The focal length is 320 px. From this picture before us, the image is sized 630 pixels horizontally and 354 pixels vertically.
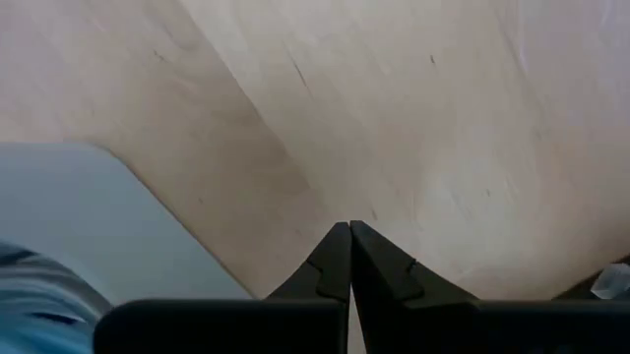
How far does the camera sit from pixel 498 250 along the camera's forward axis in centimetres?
14.9

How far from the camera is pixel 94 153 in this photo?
120mm

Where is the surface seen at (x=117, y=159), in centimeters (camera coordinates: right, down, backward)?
(-7.7, -0.7, -12.2)

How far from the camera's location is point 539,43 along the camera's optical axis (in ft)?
0.42

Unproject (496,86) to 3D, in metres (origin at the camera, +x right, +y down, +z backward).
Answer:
(0.074, -0.038, -0.130)

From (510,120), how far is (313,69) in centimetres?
8.6

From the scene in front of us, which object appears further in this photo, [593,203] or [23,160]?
[593,203]

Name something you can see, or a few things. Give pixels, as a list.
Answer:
- bin [89,226]

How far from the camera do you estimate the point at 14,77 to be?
0.11 metres

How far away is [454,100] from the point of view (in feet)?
0.43

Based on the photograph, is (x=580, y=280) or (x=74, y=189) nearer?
(x=74, y=189)

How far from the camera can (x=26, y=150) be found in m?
0.12

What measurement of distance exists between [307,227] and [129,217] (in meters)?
0.07

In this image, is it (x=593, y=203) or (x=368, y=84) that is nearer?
(x=368, y=84)

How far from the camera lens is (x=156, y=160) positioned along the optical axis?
12.4 cm

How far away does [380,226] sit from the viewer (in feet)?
0.46

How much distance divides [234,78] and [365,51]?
0.167 ft

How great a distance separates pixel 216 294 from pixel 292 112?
0.278 feet
